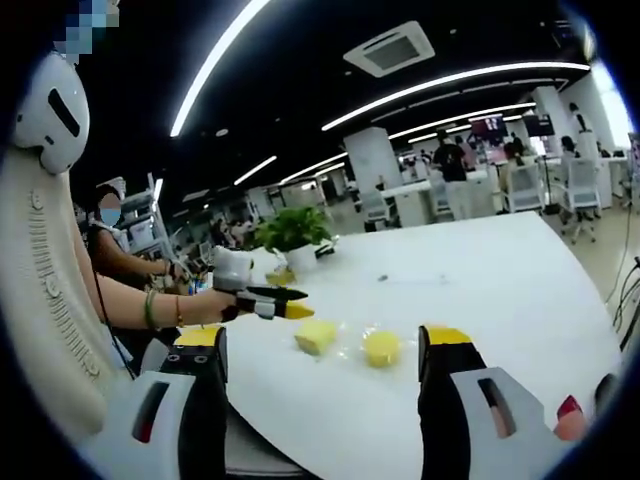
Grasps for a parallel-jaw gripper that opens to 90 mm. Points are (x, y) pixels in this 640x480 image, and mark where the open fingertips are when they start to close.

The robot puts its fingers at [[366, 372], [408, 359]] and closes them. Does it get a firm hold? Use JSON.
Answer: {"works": false, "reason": "slips"}

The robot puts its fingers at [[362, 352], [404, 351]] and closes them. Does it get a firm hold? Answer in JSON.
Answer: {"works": true}

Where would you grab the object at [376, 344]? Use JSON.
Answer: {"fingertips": [[361, 357], [404, 345]]}

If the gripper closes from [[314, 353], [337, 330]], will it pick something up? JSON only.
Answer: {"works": true}

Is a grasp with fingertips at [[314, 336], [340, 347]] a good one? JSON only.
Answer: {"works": false, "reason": "finger_hits_object"}

